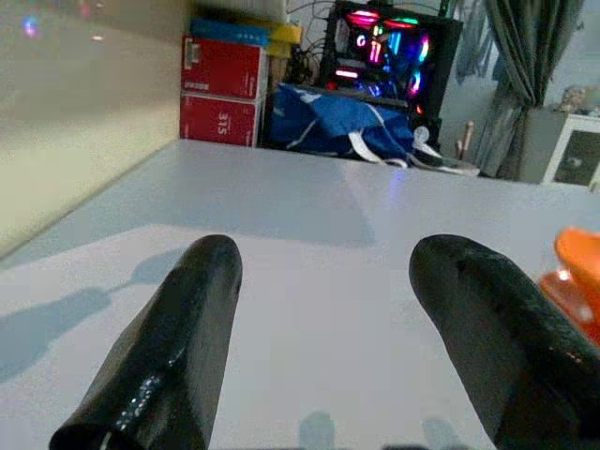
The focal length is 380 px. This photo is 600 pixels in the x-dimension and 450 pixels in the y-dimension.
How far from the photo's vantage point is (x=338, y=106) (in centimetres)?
88.1

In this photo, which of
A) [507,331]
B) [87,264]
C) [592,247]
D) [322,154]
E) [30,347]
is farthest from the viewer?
[322,154]

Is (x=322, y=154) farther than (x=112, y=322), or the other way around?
(x=322, y=154)

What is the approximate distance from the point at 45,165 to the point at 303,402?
1.038 feet

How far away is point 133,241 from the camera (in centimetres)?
35.1

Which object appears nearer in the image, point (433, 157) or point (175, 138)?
point (175, 138)

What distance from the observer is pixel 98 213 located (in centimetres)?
39.5

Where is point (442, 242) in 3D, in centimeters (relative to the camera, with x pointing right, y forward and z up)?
(3.5, 9.3, -0.5)

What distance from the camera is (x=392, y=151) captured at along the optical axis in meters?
0.927

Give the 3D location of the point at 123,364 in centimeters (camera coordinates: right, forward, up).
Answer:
(-2.7, 5.8, -2.2)

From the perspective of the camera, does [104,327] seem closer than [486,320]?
No

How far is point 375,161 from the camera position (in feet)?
2.839

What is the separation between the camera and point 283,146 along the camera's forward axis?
2.962 ft

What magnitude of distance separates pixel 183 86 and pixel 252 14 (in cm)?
22.5

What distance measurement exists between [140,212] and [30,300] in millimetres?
171

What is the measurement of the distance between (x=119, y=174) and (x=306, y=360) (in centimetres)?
40.4

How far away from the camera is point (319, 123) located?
2.842ft

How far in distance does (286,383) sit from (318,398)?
2.0 centimetres

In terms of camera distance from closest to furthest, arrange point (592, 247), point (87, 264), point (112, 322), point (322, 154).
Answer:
point (112, 322)
point (87, 264)
point (592, 247)
point (322, 154)

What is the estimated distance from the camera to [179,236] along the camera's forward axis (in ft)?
1.221

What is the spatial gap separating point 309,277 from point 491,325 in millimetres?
264

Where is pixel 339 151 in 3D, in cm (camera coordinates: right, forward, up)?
(9.6, 89.0, 16.5)

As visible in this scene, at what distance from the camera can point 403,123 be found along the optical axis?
3.161 ft
